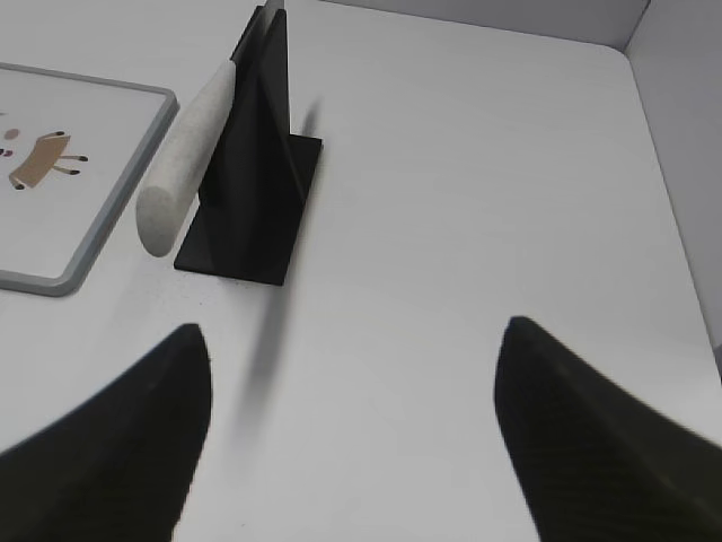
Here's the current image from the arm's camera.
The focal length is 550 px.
Question: How far must the fingertips go to be at the black stand at (260, 175)?
A) 28.1 centimeters
B) 111.9 centimeters
C) 223.3 centimeters
D) 56.1 centimeters
Answer: A

